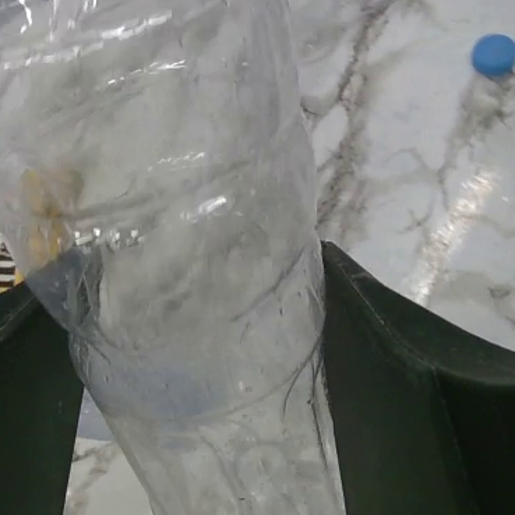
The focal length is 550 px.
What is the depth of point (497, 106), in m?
0.415
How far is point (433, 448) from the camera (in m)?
0.063
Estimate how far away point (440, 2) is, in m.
0.473
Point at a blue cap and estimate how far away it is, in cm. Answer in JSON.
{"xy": [496, 50], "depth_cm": 42.2}
